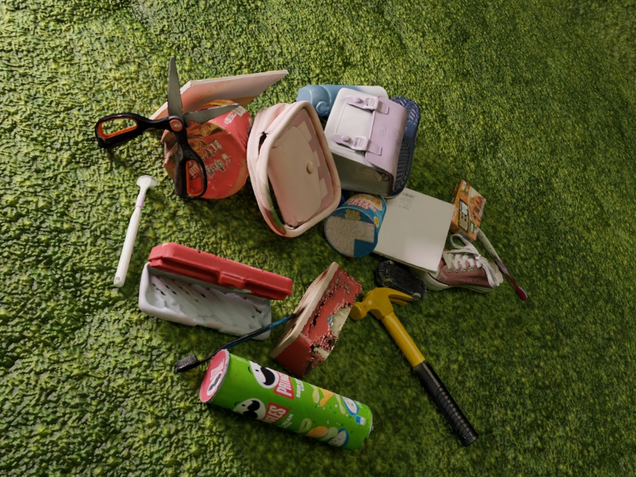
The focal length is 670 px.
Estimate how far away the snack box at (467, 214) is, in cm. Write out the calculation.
Opposite edges: (464, 180), (452, 233)
Real span parallel to the image plane ≈ 11.9 cm
Apparent span = √((464 - 452)² + (233 - 180)²) = 54 px
Depth = focal length × real span / apparent span = 670 × 11.9 / 54 = 147.6 cm
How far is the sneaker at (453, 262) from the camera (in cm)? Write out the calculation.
Opposite edges: (450, 235), (497, 287)
Real span parallel to the image plane ≈ 13.5 cm
Apparent span = √((497 - 450)² + (287 - 235)²) = 70 px
Depth = focal length × real span / apparent span = 670 × 13.5 / 70 = 129.2 cm
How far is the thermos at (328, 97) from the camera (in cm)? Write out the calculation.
Opposite edges: (296, 98), (388, 98)
Real span parallel to the image plane ≈ 18.7 cm
Apparent span = 388 - 296 = 92 px
Depth = focal length × real span / apparent span = 670 × 18.7 / 92 = 136.2 cm
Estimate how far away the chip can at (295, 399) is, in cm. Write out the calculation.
Opposite edges: (204, 374), (372, 429)
Real span parallel to the image plane ≈ 24.0 cm
Apparent span = √((372 - 204)² + (429 - 374)²) = 177 px
Depth = focal length × real span / apparent span = 670 × 24.0 / 177 = 90.8 cm
